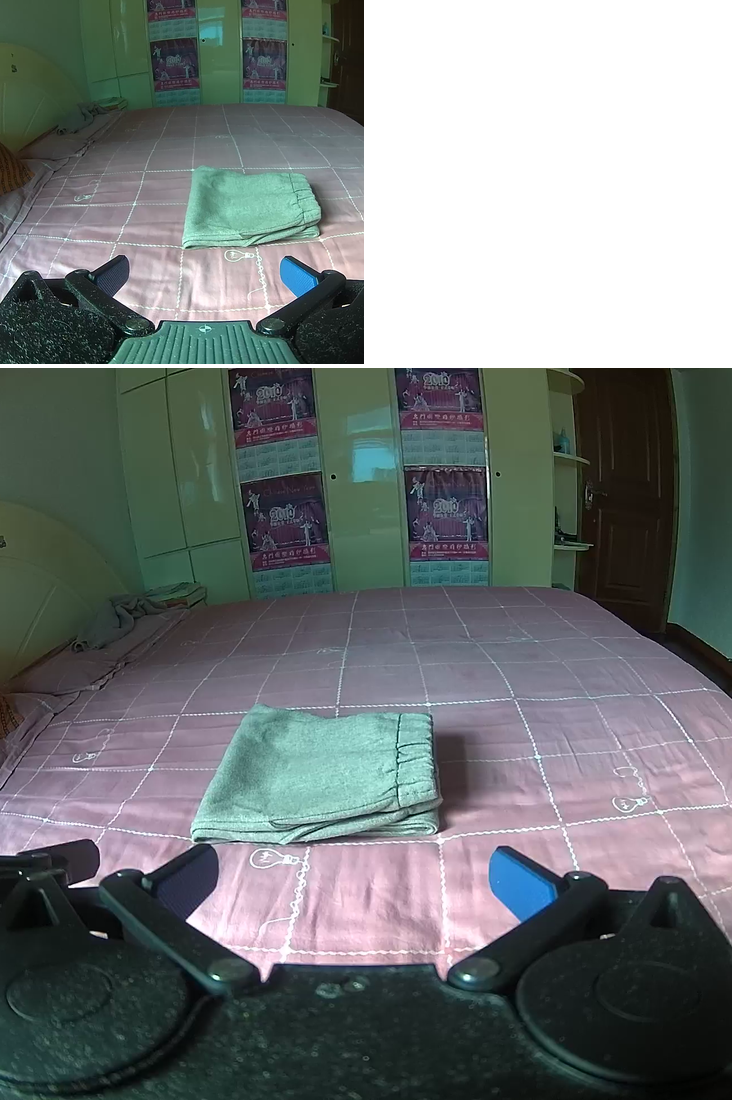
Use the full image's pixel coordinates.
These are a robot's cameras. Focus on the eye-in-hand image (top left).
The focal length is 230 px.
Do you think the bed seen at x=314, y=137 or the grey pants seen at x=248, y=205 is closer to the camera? The grey pants.
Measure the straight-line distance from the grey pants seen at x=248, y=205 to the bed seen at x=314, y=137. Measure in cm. Approximately 61.3 centimetres.
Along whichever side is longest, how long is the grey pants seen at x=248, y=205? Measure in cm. Around 30.2 centimetres long.
